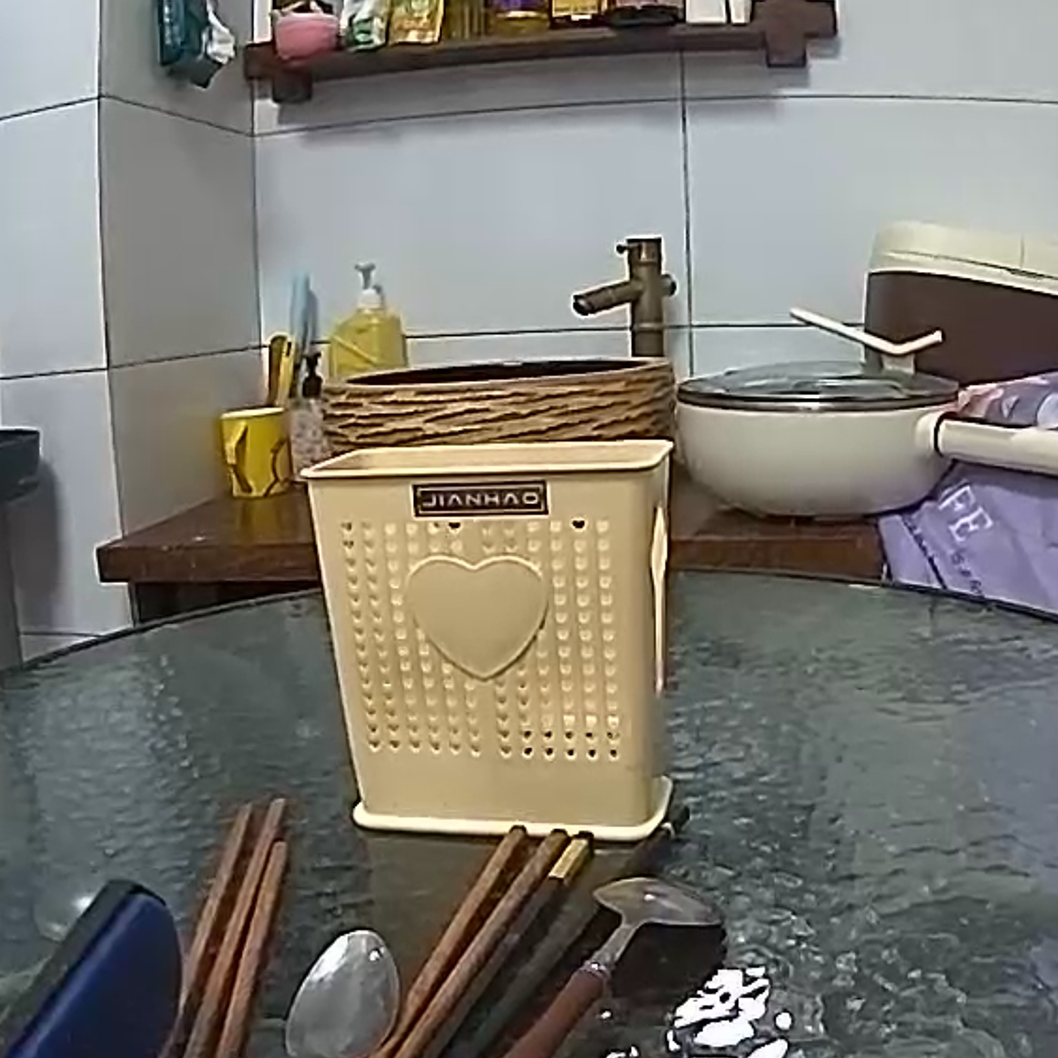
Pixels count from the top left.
1. Taking x to grow rightward, would the offset dx = x_object - x_centre for the white pan near (810, 442) be positive or negative?
Positive.
2. If the photo were rotated 180 degrees, which side would the shiny round ladle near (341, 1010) end up on, right or left?
Right.
3. Say someone nudges the shiny round ladle straight toward the middle of the picture. Would it slide right or left?
Right.
